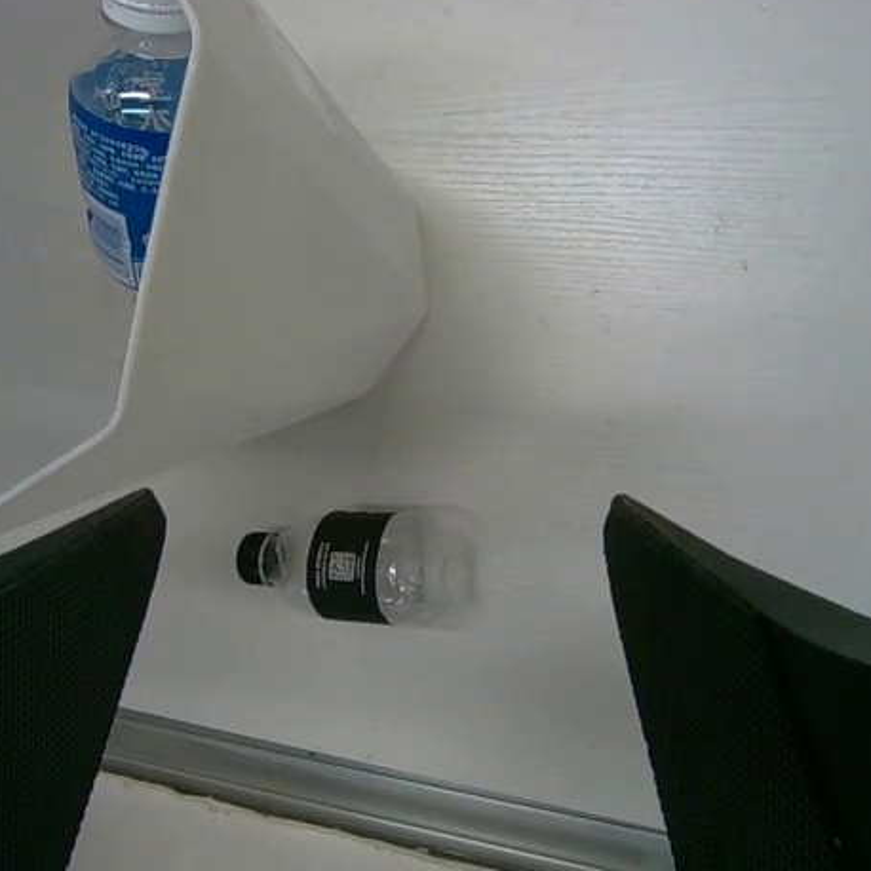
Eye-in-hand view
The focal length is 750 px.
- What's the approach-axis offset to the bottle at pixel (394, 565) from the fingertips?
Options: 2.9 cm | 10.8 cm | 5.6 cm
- 10.8 cm
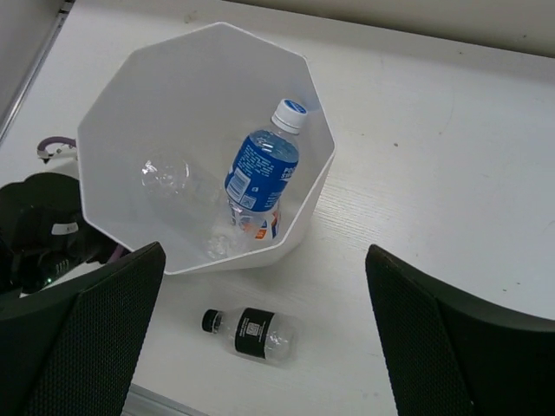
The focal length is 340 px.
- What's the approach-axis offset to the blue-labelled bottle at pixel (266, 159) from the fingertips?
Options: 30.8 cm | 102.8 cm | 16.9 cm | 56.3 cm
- 16.9 cm
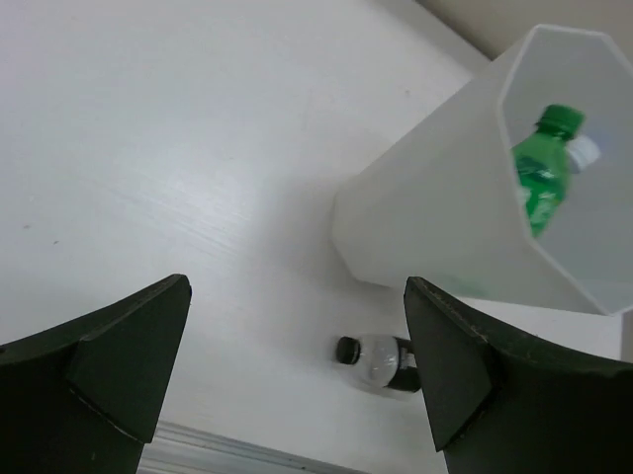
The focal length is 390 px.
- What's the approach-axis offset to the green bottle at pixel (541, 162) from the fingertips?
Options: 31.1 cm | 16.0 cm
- 16.0 cm
